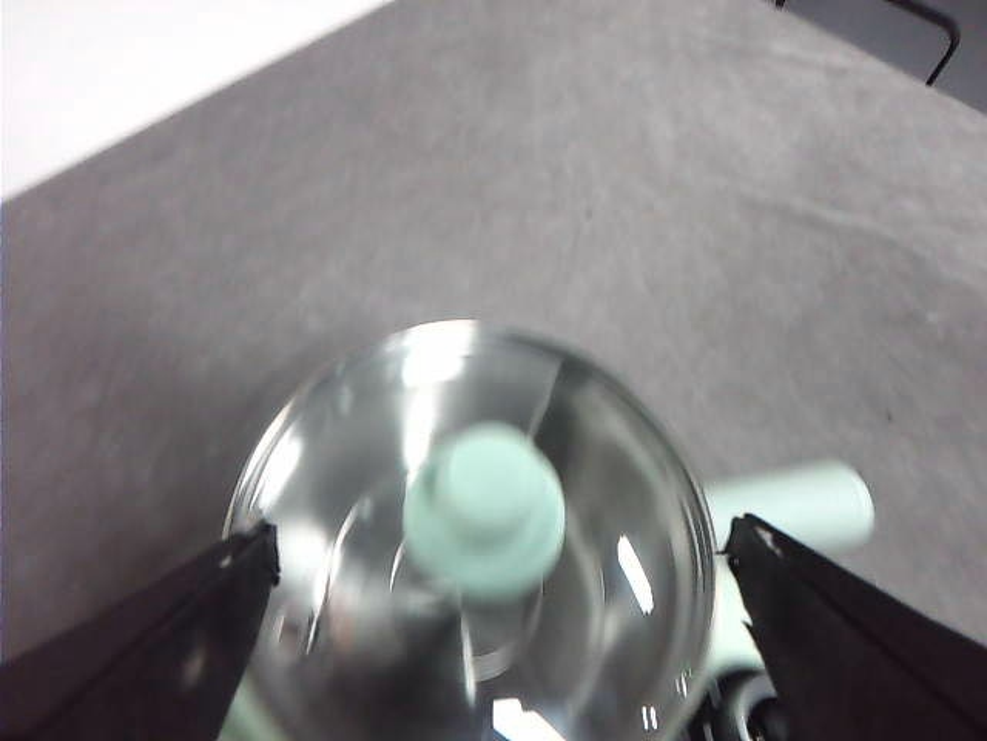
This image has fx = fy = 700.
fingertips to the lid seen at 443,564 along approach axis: 0.07 m
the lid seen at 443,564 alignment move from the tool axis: Left 0.02 m and down 0.05 m
